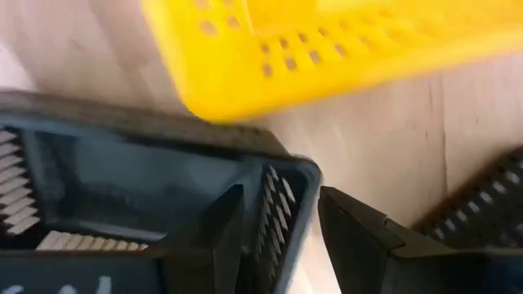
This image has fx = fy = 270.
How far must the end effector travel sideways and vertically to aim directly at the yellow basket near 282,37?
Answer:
0.2 cm left, 6.0 cm up
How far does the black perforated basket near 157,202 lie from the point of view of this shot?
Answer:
15.6 cm
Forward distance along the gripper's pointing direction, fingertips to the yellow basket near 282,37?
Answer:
1.9 cm
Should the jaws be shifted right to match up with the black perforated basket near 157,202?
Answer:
no
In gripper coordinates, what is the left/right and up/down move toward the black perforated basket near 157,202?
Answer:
7.1 cm left, 2.9 cm down
